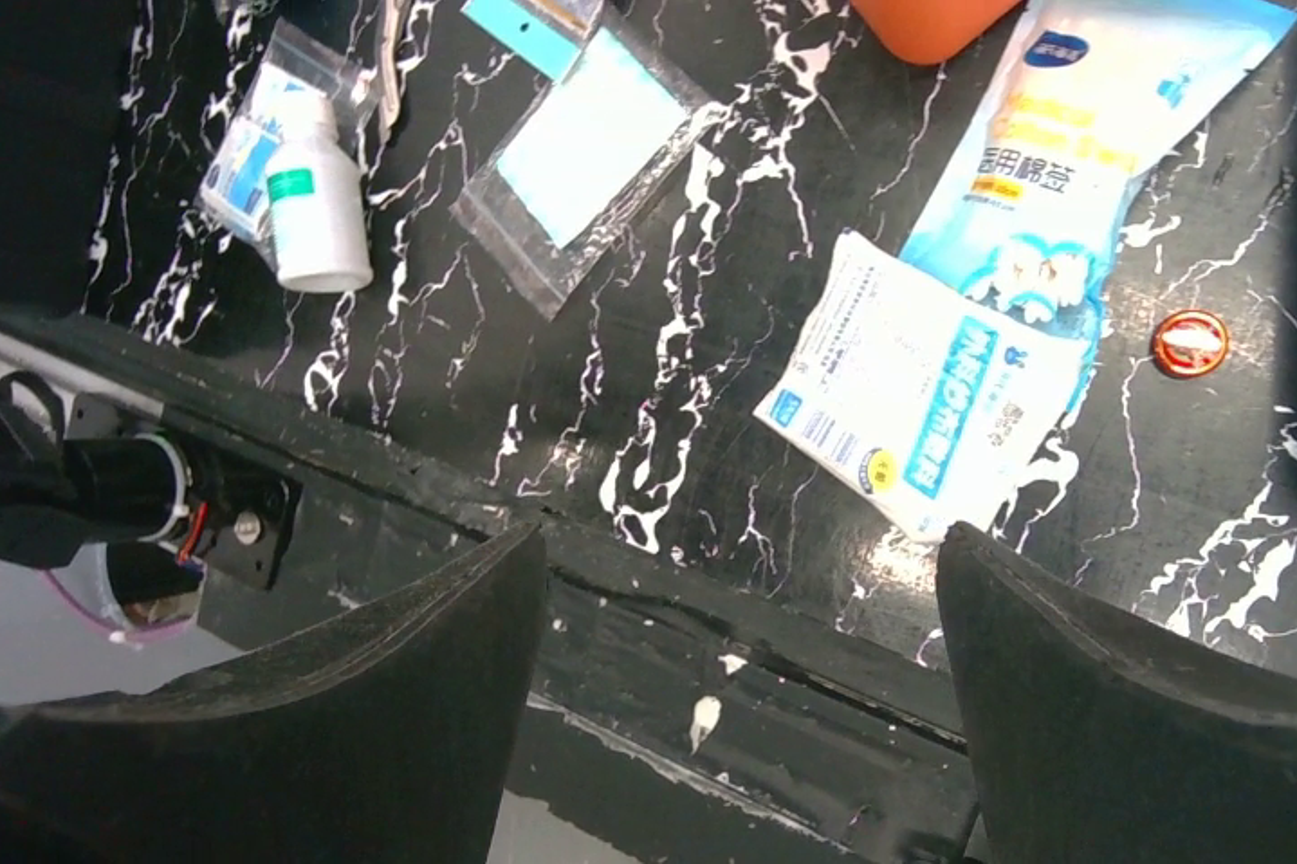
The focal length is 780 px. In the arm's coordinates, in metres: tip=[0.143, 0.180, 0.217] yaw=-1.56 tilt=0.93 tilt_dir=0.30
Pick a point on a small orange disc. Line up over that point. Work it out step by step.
Small orange disc: pixel (1191, 340)
Going straight down, the gripper lands at: (897, 488)
Error right in the picture ~ 0.111 m
Error up in the picture ~ 0.058 m
Picture right, in the arm's axes = (cos(yaw), sin(yaw)) = (cos(-1.56), sin(-1.56)) = (0.011, -1.000)
Picture up, in the arm's axes = (-sin(yaw), cos(yaw)) = (1.000, 0.011)
Move = error right * picture right + error up * picture up = 0.111 * (0.011, -1.000) + 0.058 * (1.000, 0.011) = (0.059, -0.110) m
Goal = tip + move = (0.143, 0.180) + (0.059, -0.110) = (0.202, 0.070) m
Distance to move = sqrt(0.059**2 + (-0.110)**2) = 0.125 m
Lined up before moving (within 0.02 m)? 0.125 >= 0.02, so no
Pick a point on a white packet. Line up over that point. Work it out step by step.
White packet: pixel (920, 394)
Going straight down, the gripper lands at: (897, 488)
Error right in the picture ~ 0.010 m
Error up in the picture ~ 0.038 m
Picture right, in the arm's axes = (cos(yaw), sin(yaw)) = (cos(-1.56), sin(-1.56)) = (0.011, -1.000)
Picture up, in the arm's axes = (-sin(yaw), cos(yaw)) = (1.000, 0.011)
Move = error right * picture right + error up * picture up = 0.010 * (0.011, -1.000) + 0.038 * (1.000, 0.011) = (0.038, -0.010) m
Goal = tip + move = (0.143, 0.180) + (0.038, -0.010) = (0.181, 0.170) m
Distance to move = sqrt(0.038**2 + (-0.010)**2) = 0.039 m
Lined up before moving (within 0.02 m)? 0.039 >= 0.02, so no
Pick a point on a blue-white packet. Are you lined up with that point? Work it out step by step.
Blue-white packet: pixel (1117, 69)
Going straight down, the gripper lands at: (897, 488)
Error right in the picture ~ 0.085 m
Error up in the picture ~ 0.159 m
Picture right, in the arm's axes = (cos(yaw), sin(yaw)) = (cos(-1.56), sin(-1.56)) = (0.011, -1.000)
Picture up, in the arm's axes = (-sin(yaw), cos(yaw)) = (1.000, 0.011)
Move = error right * picture right + error up * picture up = 0.085 * (0.011, -1.000) + 0.159 * (1.000, 0.011) = (0.160, -0.083) m
Goal = tip + move = (0.143, 0.180) + (0.160, -0.083) = (0.303, 0.097) m
Distance to move = sqrt(0.160**2 + (-0.083)**2) = 0.180 m
Lined up (within 0.02 m)? 0.180 >= 0.02, so no
